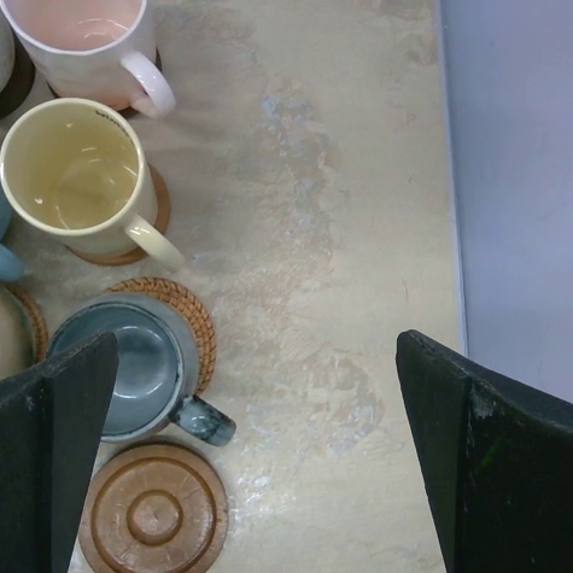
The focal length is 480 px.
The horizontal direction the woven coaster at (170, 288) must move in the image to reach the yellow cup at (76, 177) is left.
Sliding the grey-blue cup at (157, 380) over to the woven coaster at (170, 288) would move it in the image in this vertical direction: up.
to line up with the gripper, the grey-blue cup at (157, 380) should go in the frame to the right.
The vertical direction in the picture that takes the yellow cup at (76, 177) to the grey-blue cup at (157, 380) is down.
